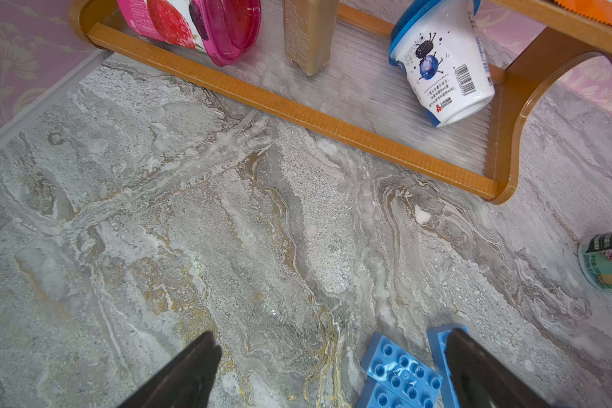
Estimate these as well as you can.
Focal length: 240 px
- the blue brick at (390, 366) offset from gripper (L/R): right by 5 cm
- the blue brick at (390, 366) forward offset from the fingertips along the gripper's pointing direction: 6 cm
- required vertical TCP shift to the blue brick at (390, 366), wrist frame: down by 12 cm
